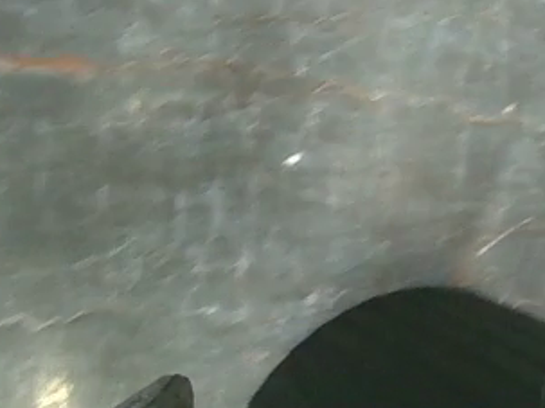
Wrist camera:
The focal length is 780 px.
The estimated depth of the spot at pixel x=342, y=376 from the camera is 29.4 cm.
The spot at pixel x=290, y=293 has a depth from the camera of 31.0 cm.
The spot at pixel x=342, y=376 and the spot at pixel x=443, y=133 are 10.9 cm apart.
